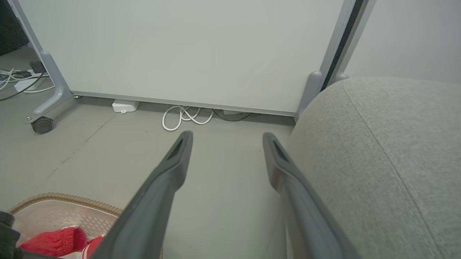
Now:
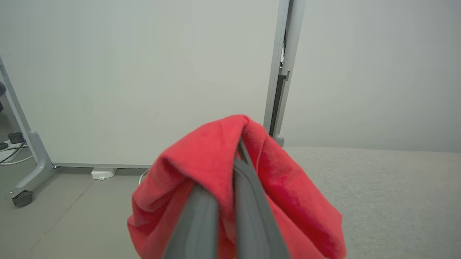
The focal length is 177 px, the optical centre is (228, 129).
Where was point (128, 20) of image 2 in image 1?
out of view
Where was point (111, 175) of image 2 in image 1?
[133, 108]
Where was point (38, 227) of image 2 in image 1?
[56, 155]
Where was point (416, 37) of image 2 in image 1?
out of view
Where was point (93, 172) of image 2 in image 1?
[114, 104]
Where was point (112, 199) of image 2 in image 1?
[133, 134]
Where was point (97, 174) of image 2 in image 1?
[118, 106]
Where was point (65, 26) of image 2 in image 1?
out of view
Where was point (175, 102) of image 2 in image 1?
[208, 15]
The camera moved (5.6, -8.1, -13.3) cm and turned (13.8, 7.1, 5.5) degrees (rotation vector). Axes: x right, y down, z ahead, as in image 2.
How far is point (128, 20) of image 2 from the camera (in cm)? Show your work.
In image 1: out of view, so can't triangulate
Estimated depth: about 53.2 cm
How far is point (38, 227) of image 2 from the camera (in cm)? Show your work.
In image 1: (56, 155)
Lens distortion: too large to triangulate
Estimated depth: about 57.3 cm
